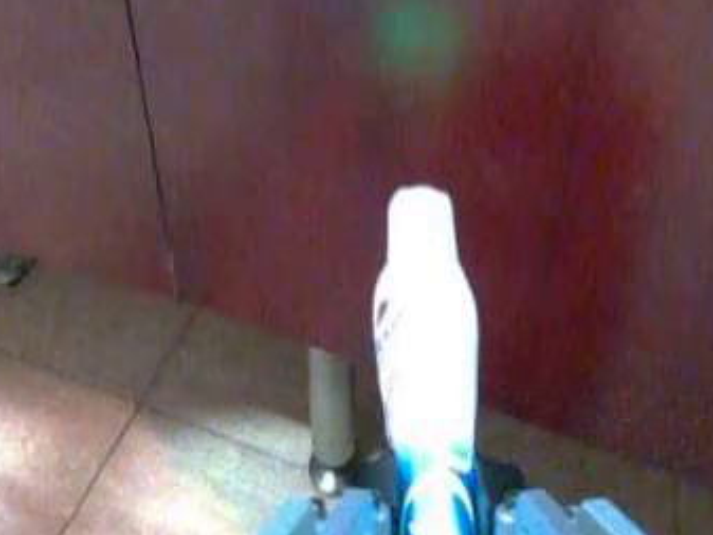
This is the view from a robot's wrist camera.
Which has the larger distance to the camera, the small white-and-blue tube located at (x=426, y=354) or the spot at pixel (x=128, y=87)?
=> spot at pixel (x=128, y=87)
Work out how far the small white-and-blue tube located at (x=426, y=354) is from the spot at pixel (x=663, y=388). Report lengths in inches.
=> 13.1
Compare the spot at pixel (x=288, y=398) with the spot at pixel (x=297, y=140): which one is closer to the camera?
=> spot at pixel (x=297, y=140)
Give the depth of the spot at pixel (x=72, y=22) relative to the camera. Report lengths in inches.
=> 20.3
how far away is the spot at pixel (x=606, y=305) from the camera in this shot
Report lengths in inches.
=> 18.1
Estimate the distance between the camera and the spot at pixel (x=699, y=504). Report lengths in inches.
=> 27.6
Quick one: depth of the spot at pixel (x=663, y=388)? Report lengths in inches.
=> 18.6
Roughly how far is the spot at pixel (x=128, y=87) from the spot at pixel (x=297, y=140) in the actual scene? Report lengths in inches.
=> 5.4
